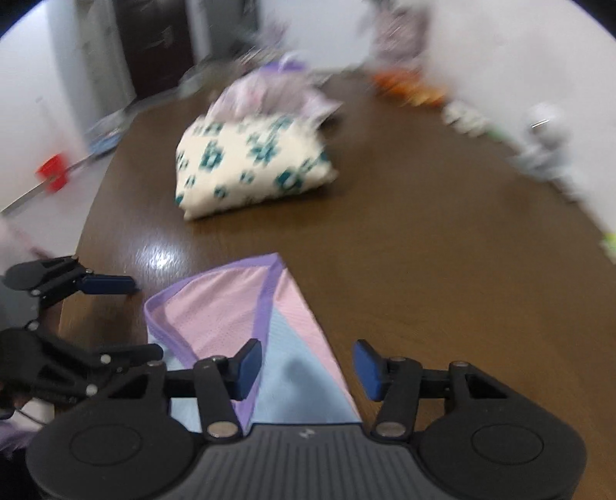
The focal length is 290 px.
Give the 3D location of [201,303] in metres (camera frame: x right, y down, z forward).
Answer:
(-0.098, 0.023, 0.246)

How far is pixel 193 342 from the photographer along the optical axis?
22.5cm

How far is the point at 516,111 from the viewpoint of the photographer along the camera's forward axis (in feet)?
1.307

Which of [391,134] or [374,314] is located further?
[391,134]

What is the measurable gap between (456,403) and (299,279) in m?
0.205

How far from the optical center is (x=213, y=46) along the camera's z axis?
6.649ft

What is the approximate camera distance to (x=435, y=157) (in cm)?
39.4

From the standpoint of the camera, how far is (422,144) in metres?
0.422

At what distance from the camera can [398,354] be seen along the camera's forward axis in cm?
21.4

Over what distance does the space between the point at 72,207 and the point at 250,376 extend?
2652 millimetres

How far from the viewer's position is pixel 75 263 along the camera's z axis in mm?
206

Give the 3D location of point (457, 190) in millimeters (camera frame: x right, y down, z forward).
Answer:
(205, -120, 340)

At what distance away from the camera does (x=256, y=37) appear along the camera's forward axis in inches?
78.11

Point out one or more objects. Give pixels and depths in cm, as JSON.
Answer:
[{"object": "floral cloth", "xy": [250, 162], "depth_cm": 29.1}]

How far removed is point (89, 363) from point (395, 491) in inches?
7.56

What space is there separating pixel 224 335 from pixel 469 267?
0.803 ft

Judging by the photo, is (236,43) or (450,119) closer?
(450,119)

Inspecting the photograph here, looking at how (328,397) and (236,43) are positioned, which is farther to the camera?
(236,43)
